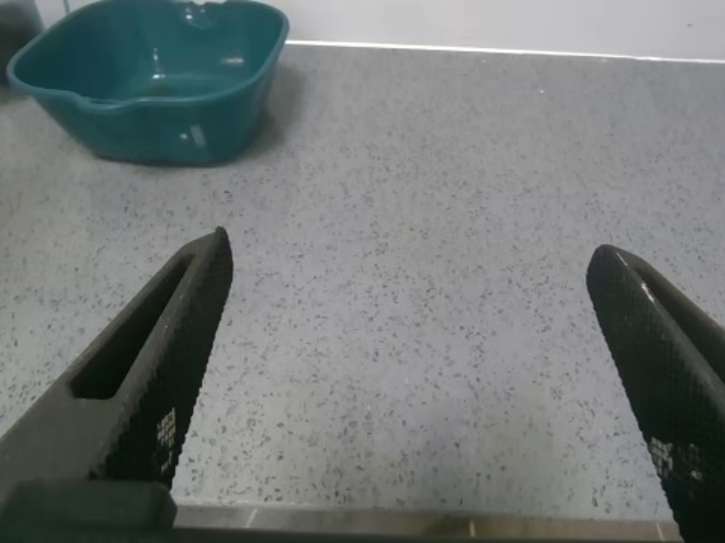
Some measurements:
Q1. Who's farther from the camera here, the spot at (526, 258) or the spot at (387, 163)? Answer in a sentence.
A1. The farther one is the spot at (387, 163).

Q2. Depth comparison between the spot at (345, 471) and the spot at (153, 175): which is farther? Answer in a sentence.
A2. The spot at (153, 175) is deeper.

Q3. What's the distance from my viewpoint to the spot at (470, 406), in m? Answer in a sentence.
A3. That's 0.277 m.

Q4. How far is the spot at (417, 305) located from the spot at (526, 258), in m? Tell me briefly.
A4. Straight line: 0.095 m.

